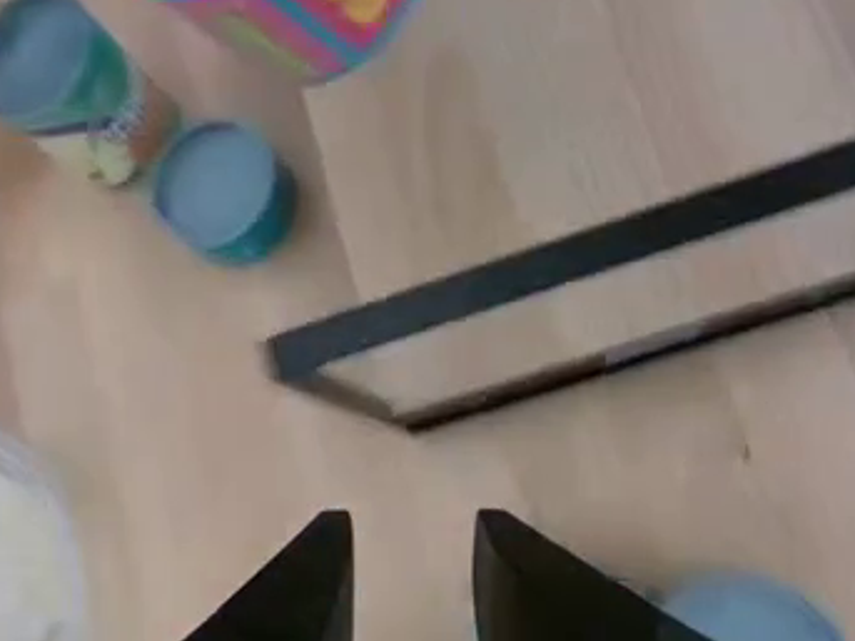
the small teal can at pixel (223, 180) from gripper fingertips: 12.1 inches.
